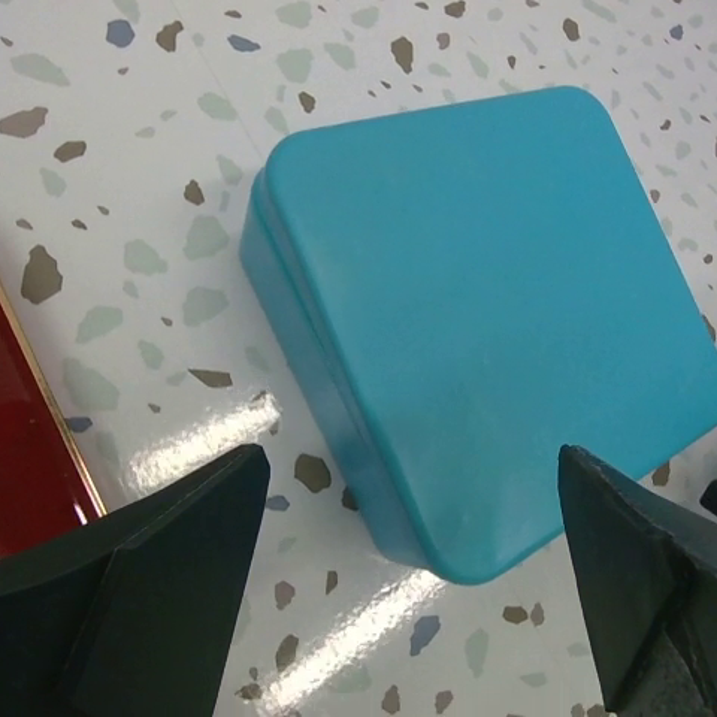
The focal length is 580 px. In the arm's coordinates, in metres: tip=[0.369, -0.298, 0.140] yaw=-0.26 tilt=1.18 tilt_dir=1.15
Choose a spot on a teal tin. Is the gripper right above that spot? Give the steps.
Teal tin: at (471, 287)
Spot straight below the gripper: (317, 497)
Gap right in the image ≈ 0.043 m
Gap up in the image ≈ 0.079 m
Image right, in the arm's axes = (cos(yaw), sin(yaw)) = (cos(-0.26), sin(-0.26)) = (0.966, -0.257)
Image up, in the arm's axes = (-sin(yaw), cos(yaw)) = (0.257, 0.966)
Move = gap right × image right + gap up × image up = 0.043 × (0.966, -0.257) + 0.079 × (0.257, 0.966) = (0.062, 0.065) m
Target = tip + move = (0.369, -0.298) + (0.062, 0.065) = (0.431, -0.233) m
Distance to move = √(0.062² + 0.065²) = 0.090 m
Lined up (within 0.02 m)? 0.090 ≥ 0.02, so no
